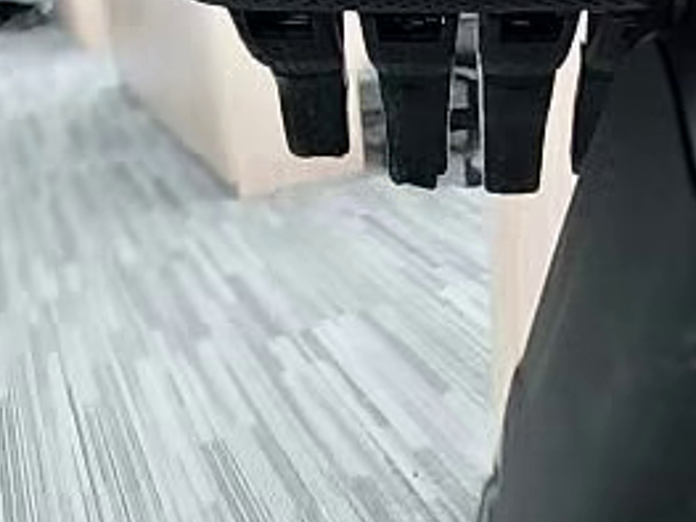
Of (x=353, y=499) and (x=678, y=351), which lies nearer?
(x=678, y=351)

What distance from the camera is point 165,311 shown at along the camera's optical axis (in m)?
1.423

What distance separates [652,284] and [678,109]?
0.018 metres

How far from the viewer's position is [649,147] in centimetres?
6.3

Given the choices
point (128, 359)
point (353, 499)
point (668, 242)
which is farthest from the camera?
point (128, 359)

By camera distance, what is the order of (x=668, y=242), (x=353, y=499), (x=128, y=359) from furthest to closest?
(x=128, y=359) → (x=353, y=499) → (x=668, y=242)

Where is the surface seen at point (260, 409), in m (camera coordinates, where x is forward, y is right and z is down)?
(1.181, -0.113, 0.197)

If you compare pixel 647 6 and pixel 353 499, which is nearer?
pixel 647 6

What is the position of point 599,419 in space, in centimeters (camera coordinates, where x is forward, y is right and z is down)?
(8.0, 2.5, 1.6)

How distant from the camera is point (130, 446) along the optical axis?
1.173 m

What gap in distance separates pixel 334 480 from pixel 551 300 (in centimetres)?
100.4

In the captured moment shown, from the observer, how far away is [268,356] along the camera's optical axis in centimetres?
127.2

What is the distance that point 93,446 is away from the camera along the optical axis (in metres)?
1.186

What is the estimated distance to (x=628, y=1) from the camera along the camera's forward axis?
0.073 meters

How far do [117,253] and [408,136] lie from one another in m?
1.541

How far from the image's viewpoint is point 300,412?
1.160 metres

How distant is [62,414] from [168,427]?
0.546 feet

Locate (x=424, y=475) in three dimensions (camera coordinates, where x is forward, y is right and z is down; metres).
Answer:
(1.028, 0.098, 0.258)

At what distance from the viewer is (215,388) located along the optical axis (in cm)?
123.8

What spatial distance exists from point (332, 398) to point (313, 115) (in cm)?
103.9

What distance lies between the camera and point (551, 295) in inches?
3.34

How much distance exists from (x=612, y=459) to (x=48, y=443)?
121.6cm
